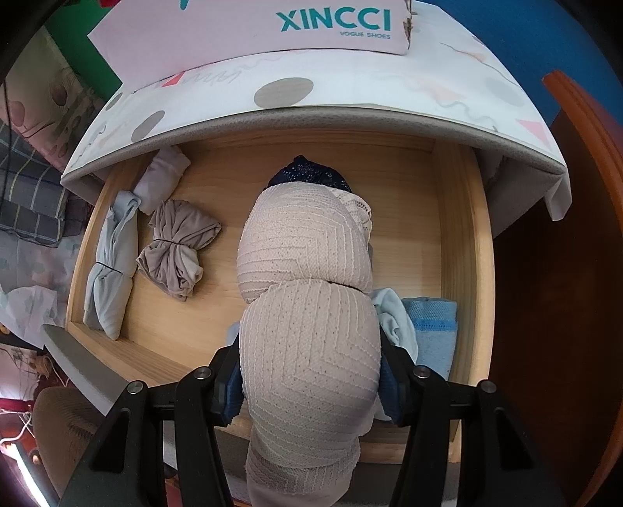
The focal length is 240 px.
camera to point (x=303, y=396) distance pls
~7 cm
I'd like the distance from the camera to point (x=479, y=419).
~5 cm
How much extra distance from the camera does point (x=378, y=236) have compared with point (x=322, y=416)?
~15 cm
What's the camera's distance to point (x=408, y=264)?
~21 cm
